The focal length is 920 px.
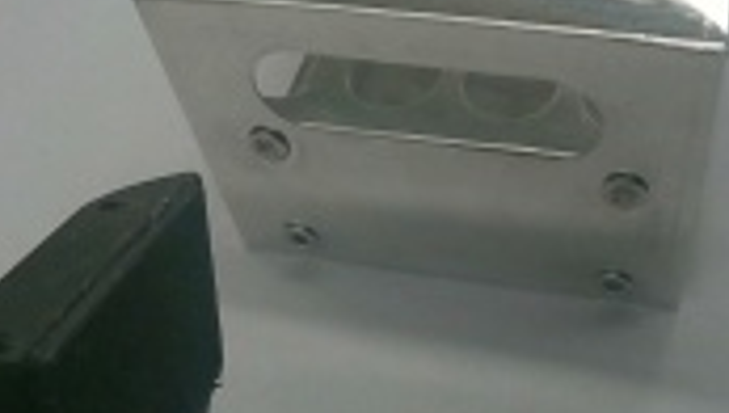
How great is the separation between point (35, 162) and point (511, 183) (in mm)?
137

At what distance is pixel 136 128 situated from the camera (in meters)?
0.25

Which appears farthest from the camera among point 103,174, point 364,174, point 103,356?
point 103,174

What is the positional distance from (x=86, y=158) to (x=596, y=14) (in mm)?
153

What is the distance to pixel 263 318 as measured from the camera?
8.17 inches

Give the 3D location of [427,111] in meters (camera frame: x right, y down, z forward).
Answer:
(0.012, -0.018, 0.172)

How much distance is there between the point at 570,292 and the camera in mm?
196

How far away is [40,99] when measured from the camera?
268mm

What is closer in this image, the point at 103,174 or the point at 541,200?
the point at 541,200

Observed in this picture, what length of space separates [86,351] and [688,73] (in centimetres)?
10.4

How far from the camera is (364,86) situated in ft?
0.57

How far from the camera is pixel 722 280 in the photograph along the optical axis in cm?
19.3

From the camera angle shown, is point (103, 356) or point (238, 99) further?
point (238, 99)

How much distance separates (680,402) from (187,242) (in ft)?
0.40

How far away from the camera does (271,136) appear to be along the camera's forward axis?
18.5 centimetres

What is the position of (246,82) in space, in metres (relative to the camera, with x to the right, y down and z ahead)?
(-0.021, -0.023, 0.176)

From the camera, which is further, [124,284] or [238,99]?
[238,99]

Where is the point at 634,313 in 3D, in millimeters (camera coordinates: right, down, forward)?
(58, 23, 191)

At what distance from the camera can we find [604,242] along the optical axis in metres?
0.18

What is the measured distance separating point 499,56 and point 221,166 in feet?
0.24

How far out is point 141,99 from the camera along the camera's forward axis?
0.26 meters

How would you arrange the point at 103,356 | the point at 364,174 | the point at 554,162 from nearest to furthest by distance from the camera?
1. the point at 103,356
2. the point at 554,162
3. the point at 364,174

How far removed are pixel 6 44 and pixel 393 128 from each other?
6.27 inches
